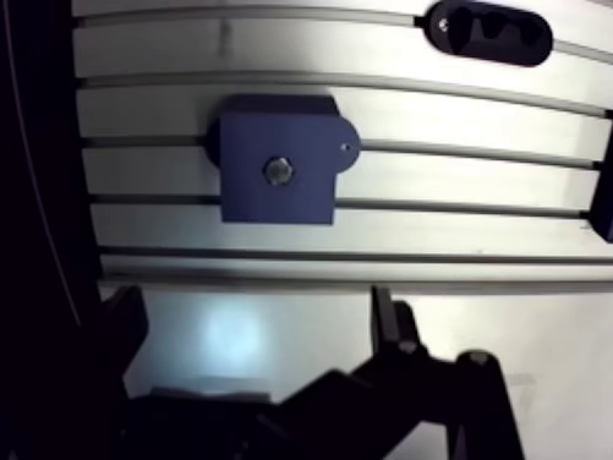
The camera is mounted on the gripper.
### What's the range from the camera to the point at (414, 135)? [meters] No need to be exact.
Measured from the camera, the point at (414, 135) is 0.36m away.

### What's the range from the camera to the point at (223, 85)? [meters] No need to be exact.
Measured from the camera, the point at (223, 85) is 0.34m away.

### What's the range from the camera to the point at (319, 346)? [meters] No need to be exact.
Measured from the camera, the point at (319, 346) is 0.43m away.

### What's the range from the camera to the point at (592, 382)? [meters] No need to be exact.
Measured from the camera, the point at (592, 382) is 0.47m away.

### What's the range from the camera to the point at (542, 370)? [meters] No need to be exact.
Measured from the camera, the point at (542, 370) is 0.46m away.

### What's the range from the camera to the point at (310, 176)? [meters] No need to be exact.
Measured from the camera, the point at (310, 176) is 0.30m away.

